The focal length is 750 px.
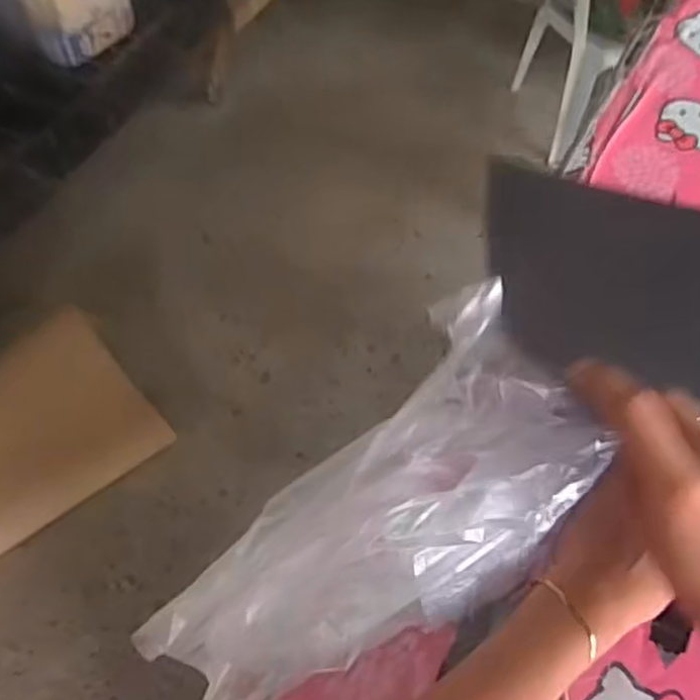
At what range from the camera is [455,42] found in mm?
2368

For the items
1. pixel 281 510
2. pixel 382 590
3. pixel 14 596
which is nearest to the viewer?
pixel 382 590

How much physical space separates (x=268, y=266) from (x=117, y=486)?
628 millimetres

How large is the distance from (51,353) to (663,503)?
1505 mm

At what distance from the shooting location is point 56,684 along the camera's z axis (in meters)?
1.317

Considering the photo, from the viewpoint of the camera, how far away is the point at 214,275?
181.0 cm

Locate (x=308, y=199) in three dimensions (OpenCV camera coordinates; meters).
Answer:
(-0.100, -0.380, 1.963)

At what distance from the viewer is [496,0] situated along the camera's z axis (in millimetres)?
2297

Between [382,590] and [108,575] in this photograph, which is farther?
[108,575]

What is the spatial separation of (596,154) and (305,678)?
52.9cm

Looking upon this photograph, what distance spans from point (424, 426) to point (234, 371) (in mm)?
1178

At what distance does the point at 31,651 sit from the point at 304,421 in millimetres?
632

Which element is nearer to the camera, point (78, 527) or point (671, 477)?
point (671, 477)

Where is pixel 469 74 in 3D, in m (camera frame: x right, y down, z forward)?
(0.356, -0.805, 2.235)

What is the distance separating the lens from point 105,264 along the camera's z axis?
1781 millimetres

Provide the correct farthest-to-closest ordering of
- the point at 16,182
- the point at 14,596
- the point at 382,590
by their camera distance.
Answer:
the point at 16,182 → the point at 14,596 → the point at 382,590

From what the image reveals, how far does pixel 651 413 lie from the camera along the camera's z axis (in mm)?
308

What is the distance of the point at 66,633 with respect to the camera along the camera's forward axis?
1368 millimetres

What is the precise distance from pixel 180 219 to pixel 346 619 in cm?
158.0

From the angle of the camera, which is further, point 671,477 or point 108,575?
point 108,575

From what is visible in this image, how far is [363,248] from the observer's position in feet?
6.019

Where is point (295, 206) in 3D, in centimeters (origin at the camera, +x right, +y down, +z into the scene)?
(-13.3, -36.0, 195.3)

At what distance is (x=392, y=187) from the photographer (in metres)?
1.946
